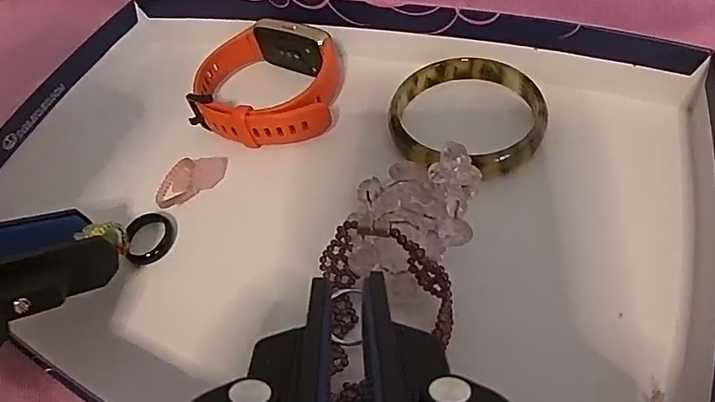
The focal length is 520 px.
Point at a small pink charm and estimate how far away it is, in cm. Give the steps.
Location: (188, 177)
Edges: (156, 194), (225, 158)
Apparent size = sqrt((225 - 156)^2 + (194 - 158)^2) = 78 px
Physical size: about 3.2 cm
Distance = focal length * physical size / apparent size = 520 * 3.2 / 78 = 21.3 cm
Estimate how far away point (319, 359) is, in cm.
8.4
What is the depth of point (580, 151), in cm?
18.0
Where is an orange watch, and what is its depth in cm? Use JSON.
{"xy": [305, 50], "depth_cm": 22.6}
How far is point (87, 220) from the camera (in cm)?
17.0
